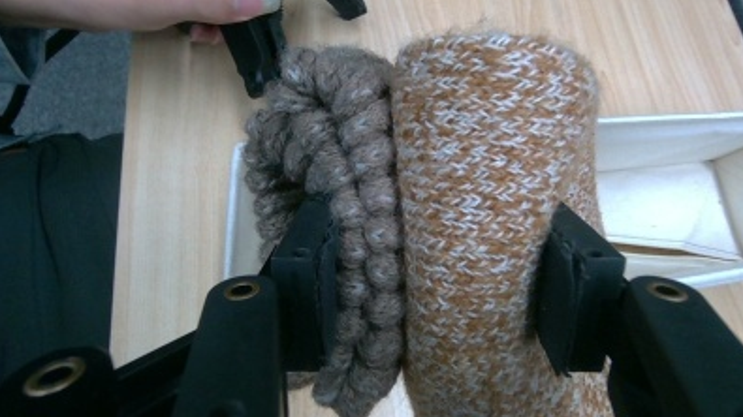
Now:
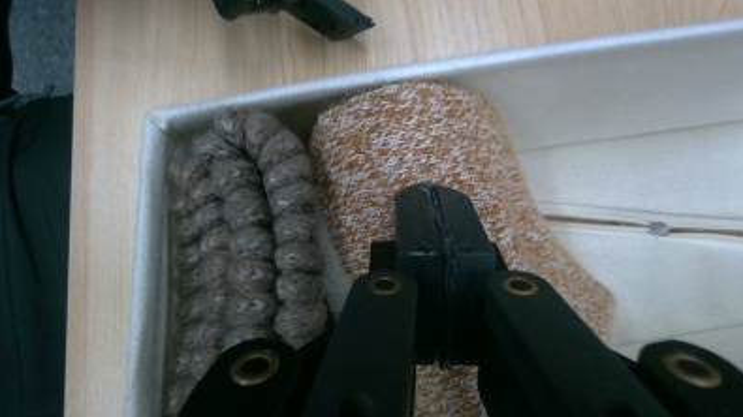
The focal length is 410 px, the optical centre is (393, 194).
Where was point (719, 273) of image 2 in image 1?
hidden
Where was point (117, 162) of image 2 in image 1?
[156, 187]
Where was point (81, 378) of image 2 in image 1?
[123, 340]
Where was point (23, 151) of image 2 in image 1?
[47, 178]
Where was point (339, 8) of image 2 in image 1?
moved
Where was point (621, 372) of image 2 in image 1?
on the gripper
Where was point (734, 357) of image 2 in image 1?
hidden
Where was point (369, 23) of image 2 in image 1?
moved
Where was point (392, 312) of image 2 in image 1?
on the gripper
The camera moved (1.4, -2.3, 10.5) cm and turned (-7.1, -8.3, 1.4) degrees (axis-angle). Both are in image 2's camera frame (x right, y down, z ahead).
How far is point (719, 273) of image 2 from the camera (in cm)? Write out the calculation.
In image 1: hidden, so can't triangulate
Estimated depth ≈ 18.8 cm
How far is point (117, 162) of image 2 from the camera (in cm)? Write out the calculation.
In image 1: (156, 187)
Lens distortion: small
With the camera's turn undone = (156, 187) rotated by (7.1, 8.3, -1.4) degrees = (227, 143)
Parallax in x = 227 - 117 = 110 px
Pixels from centre = 227 - 393 = -166 px
Depth = (focal length × move right - pixels from centre × move ahead) / parallax = (410 × 1.4 - (-166) × 10.5) / 110 = (574 - (-1743)) / 110 = 2317 / 110 = 21.1 cm
